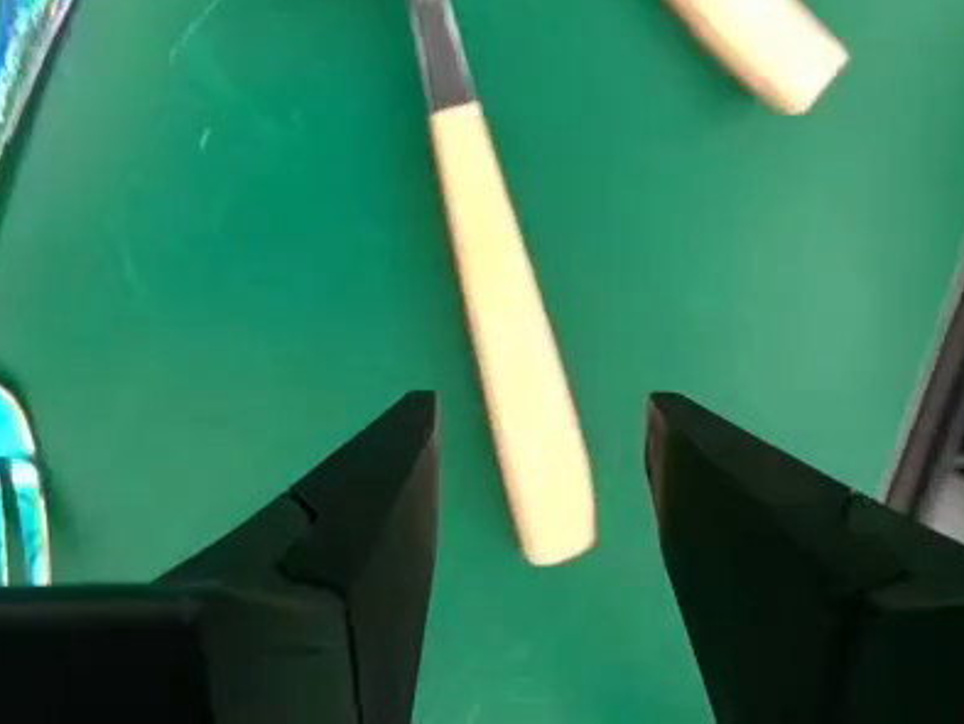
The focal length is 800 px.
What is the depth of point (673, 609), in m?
0.216
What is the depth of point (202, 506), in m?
0.170
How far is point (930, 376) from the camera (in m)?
0.226
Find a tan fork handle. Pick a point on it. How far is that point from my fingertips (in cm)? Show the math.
Where the fingertips would meet: pixel (545, 428), depth ~ 11.0 cm
Tan fork handle: pixel (538, 433), depth ~ 17.4 cm
Forward = object depth - fingertip depth = 17.4 - 11.0 = 6.4 cm
Right of the fingertips ~ 0.4 cm
Down from the fingertips ~ 1.2 cm
Distance = sqrt(forward**2 + right**2 + down**2) = sqrt(6.4**2 + 0.4**2 + 1.2**2) = 6.5 cm
